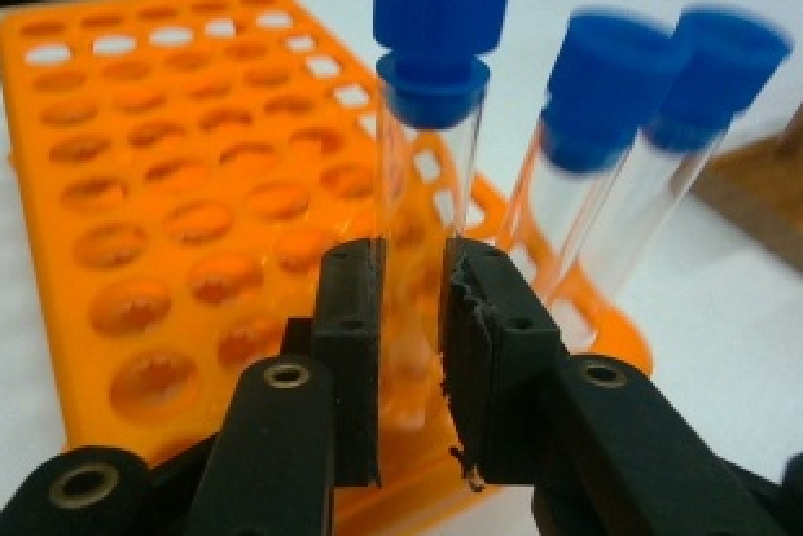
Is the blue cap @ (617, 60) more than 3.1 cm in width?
no

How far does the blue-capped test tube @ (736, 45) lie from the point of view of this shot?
Around 8 cm.

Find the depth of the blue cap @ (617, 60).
I'd say 7 cm.

